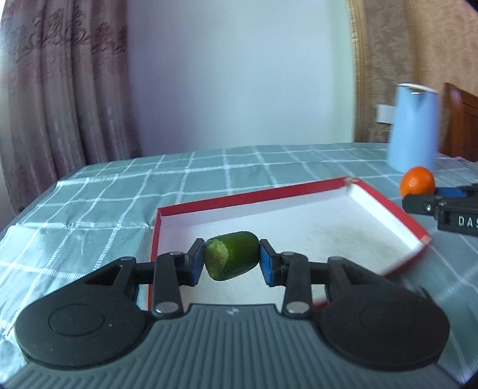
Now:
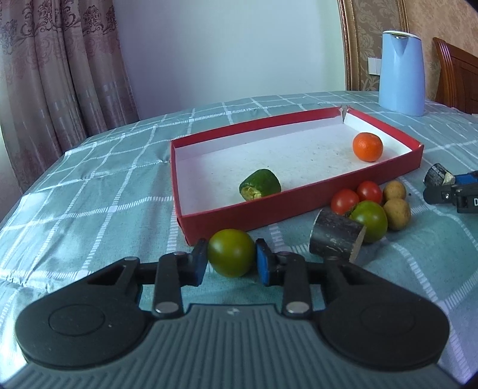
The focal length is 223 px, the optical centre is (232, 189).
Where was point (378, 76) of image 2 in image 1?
[387, 125]
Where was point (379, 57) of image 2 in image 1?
[390, 104]
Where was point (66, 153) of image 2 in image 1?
[58, 182]
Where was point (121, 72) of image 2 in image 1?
[127, 97]
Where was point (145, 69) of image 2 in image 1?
[151, 97]
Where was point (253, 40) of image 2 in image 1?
[263, 79]
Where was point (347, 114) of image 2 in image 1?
[353, 186]
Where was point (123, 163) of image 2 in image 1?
[110, 217]
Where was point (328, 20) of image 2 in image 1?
[341, 62]
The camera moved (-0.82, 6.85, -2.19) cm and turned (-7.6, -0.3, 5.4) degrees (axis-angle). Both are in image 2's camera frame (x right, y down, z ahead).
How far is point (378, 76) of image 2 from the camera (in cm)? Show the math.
Same point in image 1: (387, 125)
Lens distortion: too large to triangulate
Depth by eye ≈ 85.4 cm
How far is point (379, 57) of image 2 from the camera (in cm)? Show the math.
Same point in image 1: (390, 104)
Lens distortion: too large to triangulate
Depth by eye ≈ 79.3 cm
